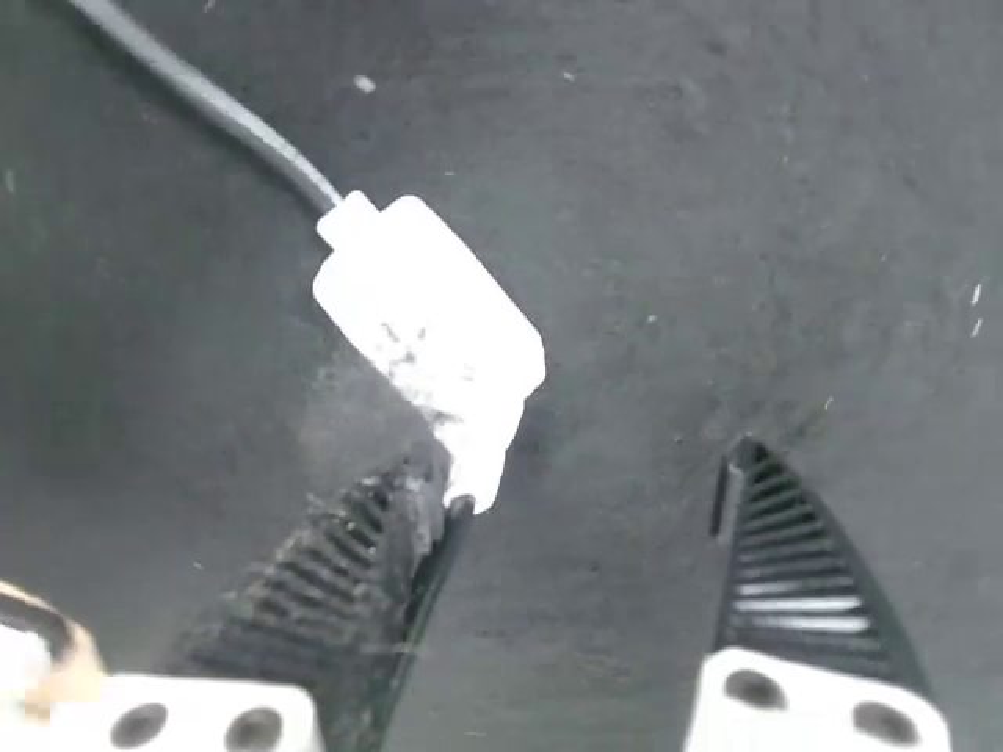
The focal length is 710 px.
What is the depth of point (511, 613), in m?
0.213
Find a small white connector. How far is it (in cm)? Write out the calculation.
Pixel: (401, 285)
Endpoints: (349, 194), (509, 444)
Span in pixels = sqrt((509 - 349)**2 + (444 - 194)**2) = 297 px
True span ~ 7.4 cm
Depth = focal length * true span / span in pixels = 710 * 7.4 / 297 = 17.7 cm
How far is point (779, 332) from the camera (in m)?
0.178
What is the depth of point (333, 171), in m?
0.157
